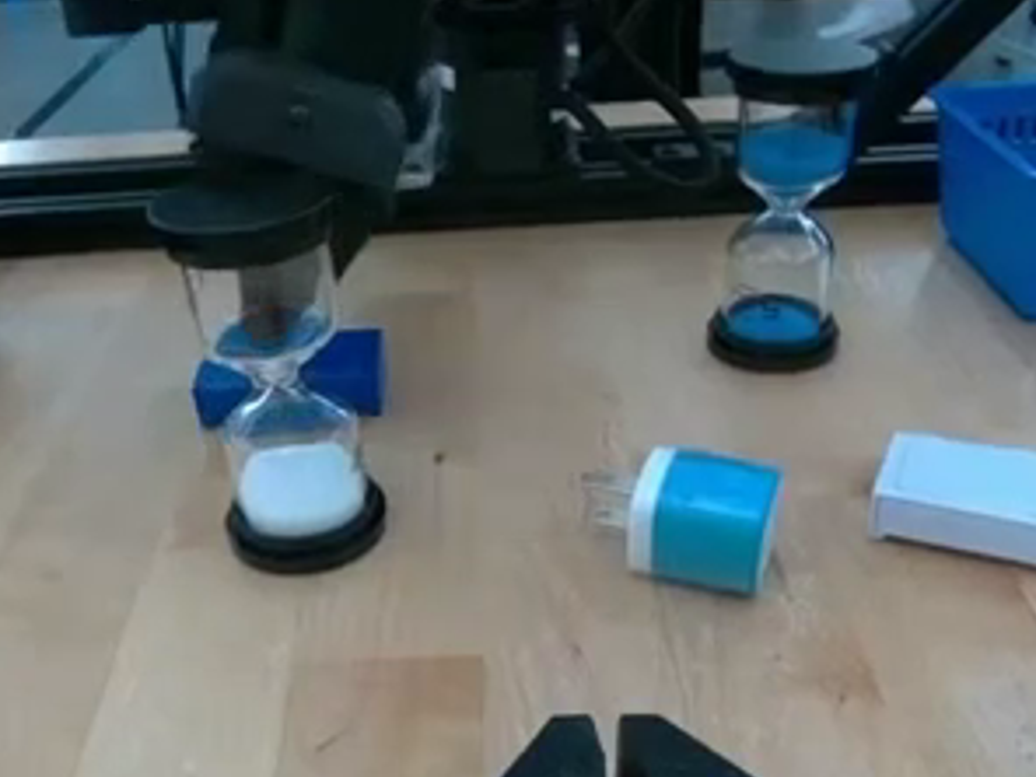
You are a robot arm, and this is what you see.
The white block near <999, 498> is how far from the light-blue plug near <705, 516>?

81 mm

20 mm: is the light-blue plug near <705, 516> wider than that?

yes

